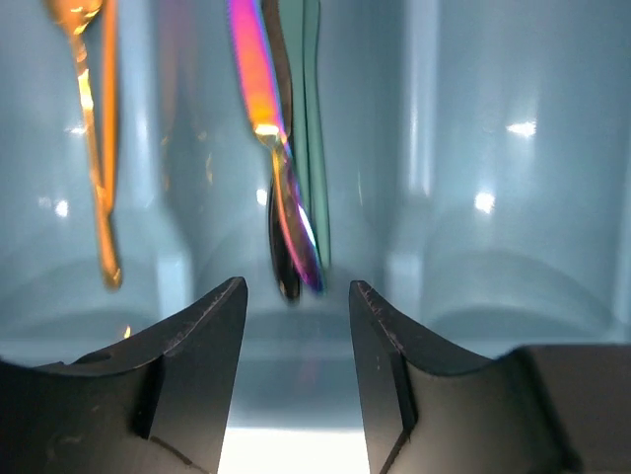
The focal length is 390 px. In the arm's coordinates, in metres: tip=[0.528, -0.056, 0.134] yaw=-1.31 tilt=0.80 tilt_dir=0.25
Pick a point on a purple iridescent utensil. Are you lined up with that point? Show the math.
Purple iridescent utensil: pixel (257, 80)
Spot straight below the gripper: (302, 259)
Offset right in the image ≈ -0.025 m
Offset up in the image ≈ 0.102 m
Image right, in the arm's axes = (cos(yaw), sin(yaw)) = (cos(-1.31), sin(-1.31)) = (0.258, -0.966)
Image up, in the arm's axes = (-sin(yaw), cos(yaw)) = (0.966, 0.258)
Move = offset right * image right + offset up * image up = -0.025 * (0.258, -0.966) + 0.102 * (0.966, 0.258) = (0.092, 0.050) m
Goal = tip + move = (0.528, -0.056) + (0.092, 0.050) = (0.620, -0.006) m
Length of the move = sqrt(0.092^2 + 0.050^2) = 0.105 m
Lined up (within 0.02 m)? 0.105 >= 0.02, so no
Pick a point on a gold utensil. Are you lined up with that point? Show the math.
Gold utensil: pixel (95, 148)
Spot straight below the gripper: (302, 259)
Offset right in the image ≈ -0.119 m
Offset up in the image ≈ 0.065 m
Image right, in the arm's axes = (cos(yaw), sin(yaw)) = (cos(-1.31), sin(-1.31)) = (0.258, -0.966)
Image up, in the arm's axes = (-sin(yaw), cos(yaw)) = (0.966, 0.258)
Move = offset right * image right + offset up * image up = -0.119 * (0.258, -0.966) + 0.065 * (0.966, 0.258) = (0.032, 0.132) m
Goal = tip + move = (0.528, -0.056) + (0.032, 0.132) = (0.560, 0.076) m
Length of the move = sqrt(0.032^2 + 0.132^2) = 0.136 m
Lined up (within 0.02 m)? 0.136 >= 0.02, so no
